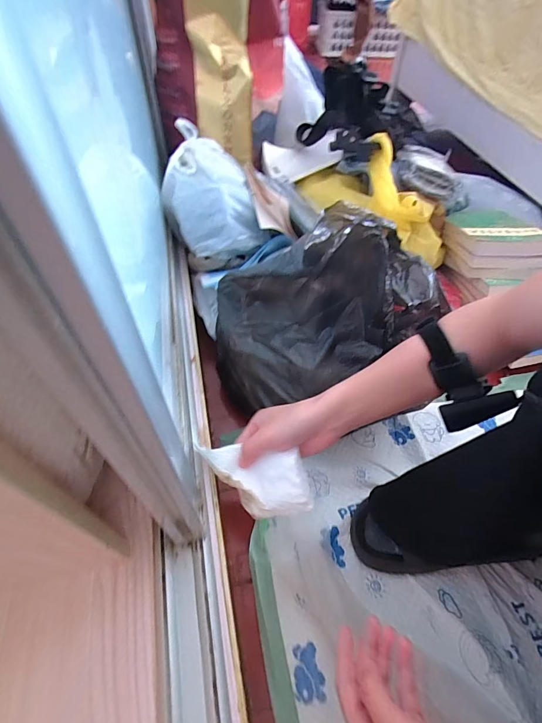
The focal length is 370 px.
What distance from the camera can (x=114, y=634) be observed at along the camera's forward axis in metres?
0.356

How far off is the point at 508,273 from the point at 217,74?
614 mm

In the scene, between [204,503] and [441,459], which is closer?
[441,459]

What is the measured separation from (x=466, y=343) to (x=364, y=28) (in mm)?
2520

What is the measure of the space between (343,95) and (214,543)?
0.743 m

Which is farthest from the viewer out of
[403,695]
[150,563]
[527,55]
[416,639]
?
[527,55]

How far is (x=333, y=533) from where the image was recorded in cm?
48.8

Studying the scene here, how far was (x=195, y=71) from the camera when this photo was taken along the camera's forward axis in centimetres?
63.6

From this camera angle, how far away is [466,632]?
424 mm

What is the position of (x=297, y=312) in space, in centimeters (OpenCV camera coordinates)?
(3.6, -6.7, 50.3)

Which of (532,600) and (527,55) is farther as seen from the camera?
(527,55)

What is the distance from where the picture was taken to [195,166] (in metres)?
0.633

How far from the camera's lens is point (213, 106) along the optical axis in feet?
2.183

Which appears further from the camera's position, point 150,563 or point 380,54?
point 380,54

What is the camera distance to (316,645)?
1.381 ft

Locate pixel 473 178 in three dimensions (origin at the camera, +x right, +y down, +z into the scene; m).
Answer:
(0.506, -0.456, 0.915)

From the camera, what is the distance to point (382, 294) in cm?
42.8

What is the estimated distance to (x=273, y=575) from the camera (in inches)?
17.83

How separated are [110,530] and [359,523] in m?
0.301

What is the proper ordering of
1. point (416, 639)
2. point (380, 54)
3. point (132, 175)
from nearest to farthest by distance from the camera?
point (416, 639) < point (132, 175) < point (380, 54)

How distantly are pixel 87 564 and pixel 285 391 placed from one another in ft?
0.976

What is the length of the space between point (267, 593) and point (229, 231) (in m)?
0.520

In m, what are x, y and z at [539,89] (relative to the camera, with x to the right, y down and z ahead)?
(0.611, -0.619, 0.835)
